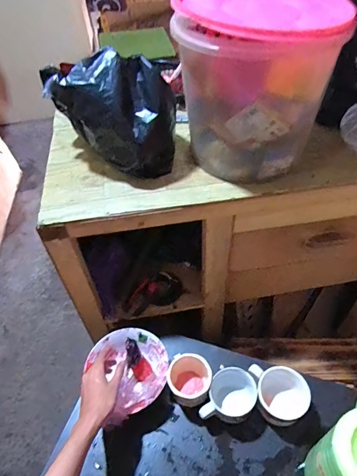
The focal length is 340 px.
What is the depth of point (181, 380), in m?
0.59
